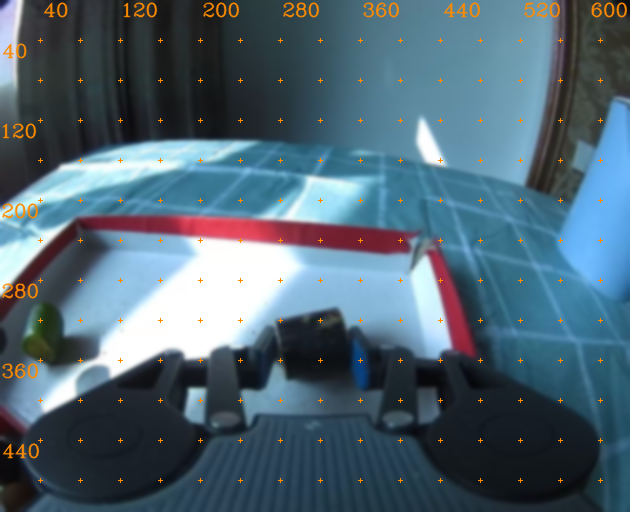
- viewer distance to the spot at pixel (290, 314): 7.4 in
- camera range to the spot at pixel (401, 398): 2.5 in
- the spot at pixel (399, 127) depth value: 34.1 in
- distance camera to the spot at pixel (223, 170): 15.1 in
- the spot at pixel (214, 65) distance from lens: 39.0 in
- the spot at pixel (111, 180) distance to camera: 14.4 in
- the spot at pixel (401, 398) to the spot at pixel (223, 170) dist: 15.1 in
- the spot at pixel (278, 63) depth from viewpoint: 36.0 in
